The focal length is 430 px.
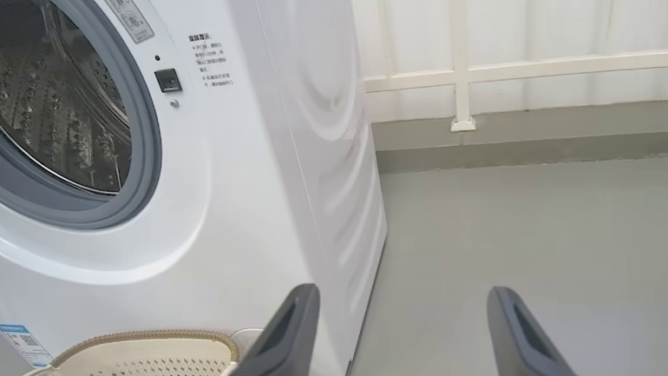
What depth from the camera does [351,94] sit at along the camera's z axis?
69.5cm

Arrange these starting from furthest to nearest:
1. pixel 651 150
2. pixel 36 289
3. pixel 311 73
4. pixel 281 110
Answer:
pixel 651 150 > pixel 36 289 > pixel 311 73 > pixel 281 110

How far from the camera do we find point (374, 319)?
0.712 metres

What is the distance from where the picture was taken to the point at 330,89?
60.1 cm

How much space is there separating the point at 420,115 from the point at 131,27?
93.9 cm

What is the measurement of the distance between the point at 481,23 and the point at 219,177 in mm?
887

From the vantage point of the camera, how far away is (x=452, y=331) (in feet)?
2.124

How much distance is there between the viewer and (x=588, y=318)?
599 millimetres

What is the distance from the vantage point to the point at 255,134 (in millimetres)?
430

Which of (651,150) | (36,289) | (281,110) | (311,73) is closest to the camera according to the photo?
(281,110)

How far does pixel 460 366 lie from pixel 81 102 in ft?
2.157

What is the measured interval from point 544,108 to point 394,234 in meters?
0.642

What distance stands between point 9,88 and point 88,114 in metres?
0.091

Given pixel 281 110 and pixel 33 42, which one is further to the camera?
pixel 33 42

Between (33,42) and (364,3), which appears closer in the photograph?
(33,42)

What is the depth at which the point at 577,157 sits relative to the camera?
105.1cm

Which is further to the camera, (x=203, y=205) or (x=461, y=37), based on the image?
(x=461, y=37)

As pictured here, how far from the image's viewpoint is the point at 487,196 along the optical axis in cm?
99.6

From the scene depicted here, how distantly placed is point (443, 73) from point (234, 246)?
830 mm

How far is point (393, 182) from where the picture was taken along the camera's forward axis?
3.829ft

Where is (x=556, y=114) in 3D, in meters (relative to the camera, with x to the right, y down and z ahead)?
(0.634, -0.213, 1.163)

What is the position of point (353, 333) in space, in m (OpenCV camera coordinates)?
(0.030, 0.224, 0.643)

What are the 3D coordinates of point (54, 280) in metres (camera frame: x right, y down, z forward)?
(-0.385, 0.130, 0.622)
